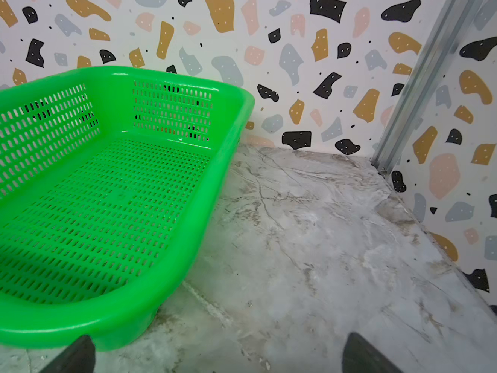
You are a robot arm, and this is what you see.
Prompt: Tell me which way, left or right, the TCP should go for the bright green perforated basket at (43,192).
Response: left

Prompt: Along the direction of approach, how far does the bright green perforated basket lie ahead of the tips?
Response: 0.214 m

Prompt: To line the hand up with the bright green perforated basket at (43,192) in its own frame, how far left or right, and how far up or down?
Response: 0.216 m to the left / 0.038 m down

